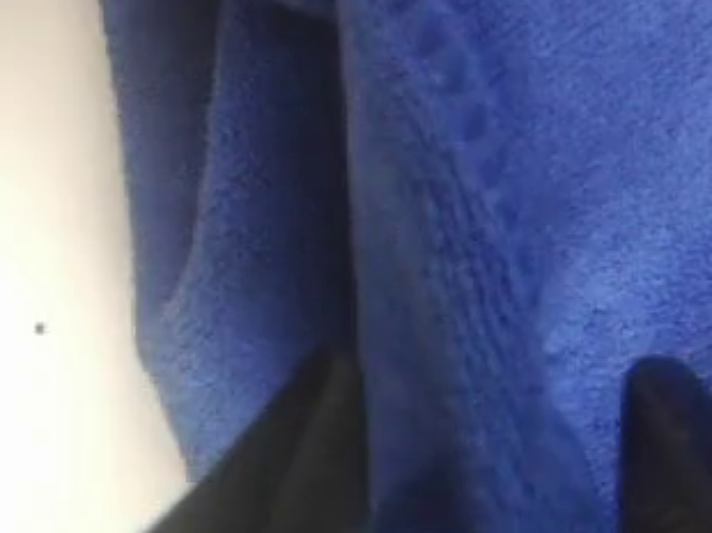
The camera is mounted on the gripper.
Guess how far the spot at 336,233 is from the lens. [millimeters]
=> 136 mm
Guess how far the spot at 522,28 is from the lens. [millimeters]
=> 111 mm
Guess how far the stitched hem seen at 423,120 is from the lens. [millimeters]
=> 103 mm
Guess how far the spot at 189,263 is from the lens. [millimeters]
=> 143 mm
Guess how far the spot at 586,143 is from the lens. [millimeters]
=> 118 mm
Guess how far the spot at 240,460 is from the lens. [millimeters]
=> 96 mm
